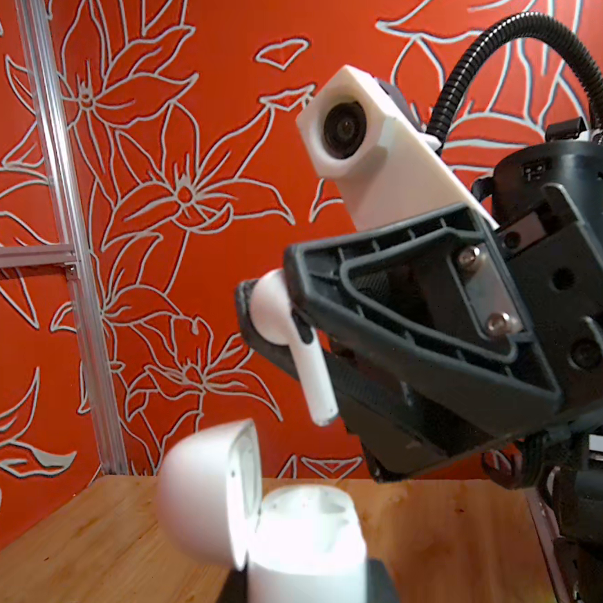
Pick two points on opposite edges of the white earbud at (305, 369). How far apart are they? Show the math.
True span ≈ 3.3 cm
Edge pixels: (258, 281), (332, 420)
Apparent span = √((332 - 258)² + (420 - 281)²) = 157 px
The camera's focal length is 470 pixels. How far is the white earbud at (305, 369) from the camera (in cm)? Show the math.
Depth = focal length · true span / apparent span = 470 · 3.3 / 157 = 9.9 cm
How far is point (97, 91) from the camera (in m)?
0.82
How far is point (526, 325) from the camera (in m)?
0.14
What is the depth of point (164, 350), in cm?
86.7
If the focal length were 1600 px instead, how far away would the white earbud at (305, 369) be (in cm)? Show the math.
Depth = focal length · true span / apparent span = 1600 · 3.3 / 157 = 33.6 cm
